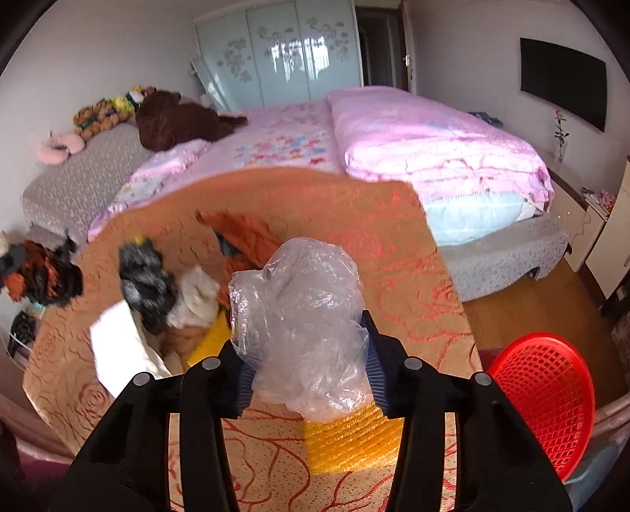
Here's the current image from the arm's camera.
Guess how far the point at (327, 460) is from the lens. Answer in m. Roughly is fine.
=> 0.11 m
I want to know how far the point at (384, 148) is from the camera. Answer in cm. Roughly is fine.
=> 58 cm
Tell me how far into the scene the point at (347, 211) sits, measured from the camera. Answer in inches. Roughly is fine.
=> 12 in
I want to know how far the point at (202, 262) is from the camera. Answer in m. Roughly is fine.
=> 0.27 m
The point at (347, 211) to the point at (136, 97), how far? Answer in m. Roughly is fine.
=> 2.09 m
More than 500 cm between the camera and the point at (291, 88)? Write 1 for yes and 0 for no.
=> 0
